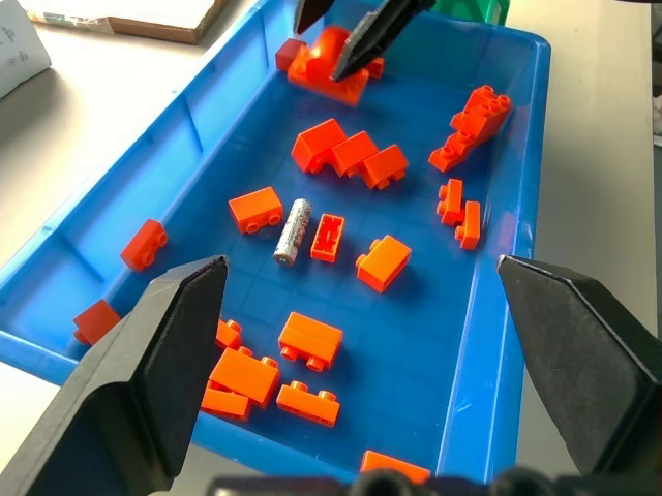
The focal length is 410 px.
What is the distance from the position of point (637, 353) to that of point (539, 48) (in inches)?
12.65

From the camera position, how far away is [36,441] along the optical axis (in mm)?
52

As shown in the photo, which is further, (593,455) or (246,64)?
(246,64)

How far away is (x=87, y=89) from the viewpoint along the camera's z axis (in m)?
0.349

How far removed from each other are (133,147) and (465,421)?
0.222 m

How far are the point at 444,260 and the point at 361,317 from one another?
0.067 metres

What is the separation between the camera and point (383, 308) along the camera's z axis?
0.240 metres

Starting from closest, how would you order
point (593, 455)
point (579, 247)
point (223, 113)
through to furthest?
point (593, 455), point (579, 247), point (223, 113)

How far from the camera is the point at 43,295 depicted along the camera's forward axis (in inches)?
7.75

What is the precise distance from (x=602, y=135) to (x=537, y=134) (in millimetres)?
142

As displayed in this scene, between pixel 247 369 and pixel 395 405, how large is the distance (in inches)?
3.05

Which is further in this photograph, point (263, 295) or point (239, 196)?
point (239, 196)

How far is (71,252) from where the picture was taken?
206 millimetres

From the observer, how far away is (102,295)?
231 millimetres

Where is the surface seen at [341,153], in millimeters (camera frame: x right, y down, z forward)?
(8, -67, 282)

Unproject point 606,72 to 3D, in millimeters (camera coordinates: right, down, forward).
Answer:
(276, -178, 404)

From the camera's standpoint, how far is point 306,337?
21.2 cm

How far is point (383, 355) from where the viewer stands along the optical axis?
8.82 inches

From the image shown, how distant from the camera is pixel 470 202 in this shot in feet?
0.882

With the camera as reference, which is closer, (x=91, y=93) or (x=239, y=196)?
(x=239, y=196)

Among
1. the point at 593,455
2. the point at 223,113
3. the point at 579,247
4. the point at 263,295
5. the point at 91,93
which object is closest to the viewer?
the point at 593,455

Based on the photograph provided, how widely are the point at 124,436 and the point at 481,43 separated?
1.200ft

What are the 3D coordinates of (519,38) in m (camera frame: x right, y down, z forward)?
(0.149, -0.167, 0.318)
